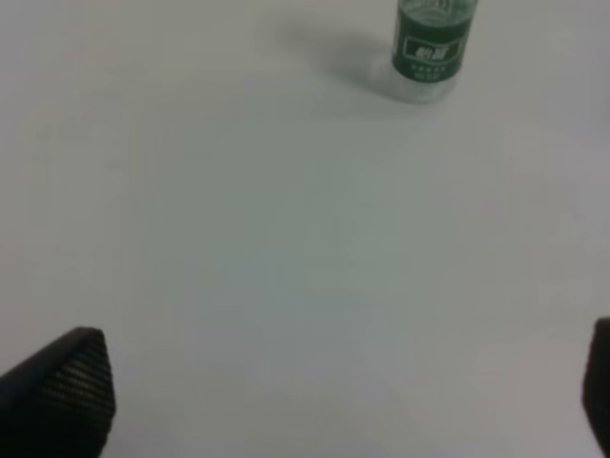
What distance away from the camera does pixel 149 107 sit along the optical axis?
0.466m

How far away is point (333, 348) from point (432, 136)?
7.75 inches

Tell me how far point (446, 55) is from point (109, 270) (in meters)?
0.282

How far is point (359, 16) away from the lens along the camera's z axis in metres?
0.544

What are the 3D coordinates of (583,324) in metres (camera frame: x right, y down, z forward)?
(0.164, 0.055, 0.351)

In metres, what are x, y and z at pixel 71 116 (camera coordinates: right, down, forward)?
(-0.187, -0.091, 0.458)

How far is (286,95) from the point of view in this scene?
1.561 feet

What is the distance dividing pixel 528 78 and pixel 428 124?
107 mm

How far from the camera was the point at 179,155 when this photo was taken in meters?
0.435

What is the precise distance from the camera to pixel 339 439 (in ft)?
1.007

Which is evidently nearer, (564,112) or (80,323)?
(80,323)

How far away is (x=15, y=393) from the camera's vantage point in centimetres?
9.0

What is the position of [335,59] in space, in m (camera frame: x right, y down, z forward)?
(0.022, -0.150, 0.504)

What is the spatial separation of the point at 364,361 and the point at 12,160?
29.6cm

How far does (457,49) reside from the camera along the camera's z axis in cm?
43.1

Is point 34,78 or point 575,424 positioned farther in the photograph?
point 34,78

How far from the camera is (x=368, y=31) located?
0.530 metres

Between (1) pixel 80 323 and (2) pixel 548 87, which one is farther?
(2) pixel 548 87

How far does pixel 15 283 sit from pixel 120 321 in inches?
2.95

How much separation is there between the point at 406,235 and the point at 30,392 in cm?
32.0

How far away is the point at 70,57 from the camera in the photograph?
1.646 ft
